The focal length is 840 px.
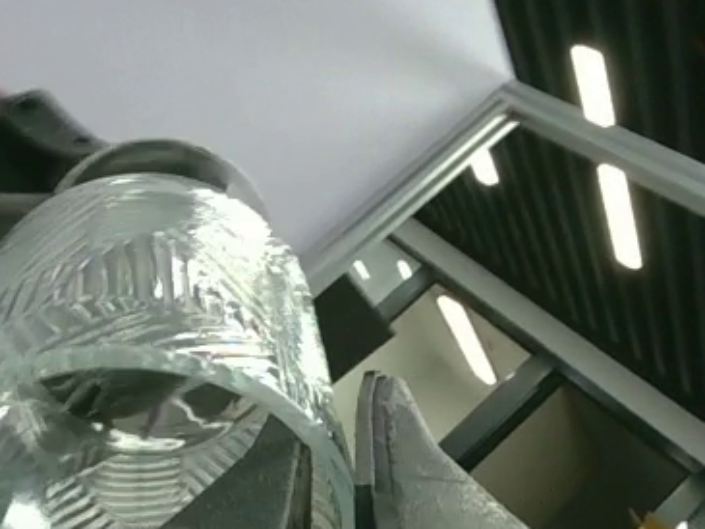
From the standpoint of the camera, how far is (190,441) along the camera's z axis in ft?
0.503

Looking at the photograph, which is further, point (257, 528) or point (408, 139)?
point (408, 139)

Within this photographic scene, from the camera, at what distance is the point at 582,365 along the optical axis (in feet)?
14.283

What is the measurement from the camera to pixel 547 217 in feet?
12.471

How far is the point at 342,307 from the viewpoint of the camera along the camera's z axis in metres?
1.012

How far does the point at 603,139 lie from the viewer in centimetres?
83.1

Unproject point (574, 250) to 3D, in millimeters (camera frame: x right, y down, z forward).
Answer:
(1008, -65, 3806)

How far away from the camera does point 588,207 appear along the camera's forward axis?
3454mm

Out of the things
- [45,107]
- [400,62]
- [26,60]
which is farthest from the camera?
[400,62]

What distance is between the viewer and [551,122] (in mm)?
873

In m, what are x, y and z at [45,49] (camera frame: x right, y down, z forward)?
(-0.233, -0.163, 0.634)

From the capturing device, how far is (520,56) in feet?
10.318

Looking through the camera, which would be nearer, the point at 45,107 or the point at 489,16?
the point at 45,107

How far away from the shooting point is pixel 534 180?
3685 mm

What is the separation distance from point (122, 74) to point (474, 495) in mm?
646

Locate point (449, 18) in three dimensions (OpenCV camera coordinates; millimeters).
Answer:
(96, -247, 843)

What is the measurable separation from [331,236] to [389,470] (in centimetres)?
79.6

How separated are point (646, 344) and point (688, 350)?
0.940 ft

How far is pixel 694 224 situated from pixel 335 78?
2.480 meters

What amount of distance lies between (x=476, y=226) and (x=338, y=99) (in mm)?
3778

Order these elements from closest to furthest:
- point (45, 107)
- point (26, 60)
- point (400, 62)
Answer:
point (45, 107) → point (26, 60) → point (400, 62)

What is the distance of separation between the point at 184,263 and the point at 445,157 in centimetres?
79.1

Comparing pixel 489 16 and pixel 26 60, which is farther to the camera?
pixel 489 16
